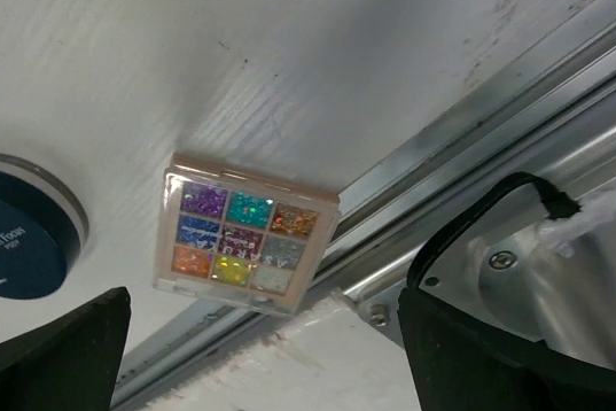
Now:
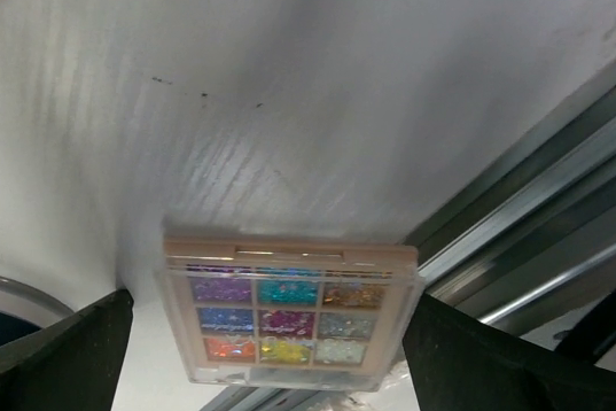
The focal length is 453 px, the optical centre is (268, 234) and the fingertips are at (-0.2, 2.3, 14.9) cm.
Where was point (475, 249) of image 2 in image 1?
[384, 225]
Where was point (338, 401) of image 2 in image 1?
[267, 337]
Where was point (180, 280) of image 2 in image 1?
[177, 186]
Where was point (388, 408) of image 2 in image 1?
[303, 345]
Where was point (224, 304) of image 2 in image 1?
[201, 216]
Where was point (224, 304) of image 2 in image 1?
[200, 216]
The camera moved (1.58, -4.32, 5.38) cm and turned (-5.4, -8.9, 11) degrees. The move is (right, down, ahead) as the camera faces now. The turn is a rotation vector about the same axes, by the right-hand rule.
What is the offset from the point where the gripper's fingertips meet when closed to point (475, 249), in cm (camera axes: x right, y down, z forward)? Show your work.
In image 1: (384, 225)
Lens distortion: small
With the camera's turn undone = (384, 225) rotated by (5.4, 8.9, -11) degrees = (455, 150)
Disparity in y = 150 - 249 = -99 px
Pixels from centre = 150 - 234 = -84 px
Depth = (focal length * move down - pixels from centre * move ahead) / disparity = (453 * (-4.32) - (-84) * 5.38) / (-99) = (-1956.96 - (-451.92)) / (-99) = -1505.04 / (-99) = 15.2 cm
Right of the camera = (x - centre x) * depth / focal length = (475 - 268) * 15.2 / 453 = 6.9 cm
Down from the camera = (y - centre y) * depth / focal length = (249 - 234) * 15.2 / 453 = 0.5 cm
From the fingertips = (right, down, depth) - fingertips = (6.9, 0.5, 15.2) - (-0.2, 2.3, 14.9) = (7.1, -1.8, 0.3) cm
If I closed now, would that point be between the fingertips? no
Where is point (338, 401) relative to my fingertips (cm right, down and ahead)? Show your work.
In image 1: (267, 337)
Lens distortion: small
With the camera's turn undone = (267, 337) rotated by (5.4, 8.9, -11) degrees = (353, 286)
Disparity in y = 286 - 401 = -115 px
Pixels from centre = 286 - 234 = 52 px
Depth = (focal length * move down - pixels from centre * move ahead) / disparity = (453 * (-4.32) - 52 * 5.38) / (-115) = (-1956.96 - 279.76) / (-115) = -2236.72 / (-115) = 19.4 cm
Right of the camera = (x - centre x) * depth / focal length = (338 - 268) * 19.4 / 453 = 3.0 cm
Down from the camera = (y - centre y) * depth / focal length = (401 - 234) * 19.4 / 453 = 7.2 cm
From the fingertips = (right, down, depth) - fingertips = (3.0, 7.2, 19.4) - (-0.2, 2.3, 14.9) = (3.2, 4.9, 4.5) cm
If I closed now, would that point be between the fingertips? no
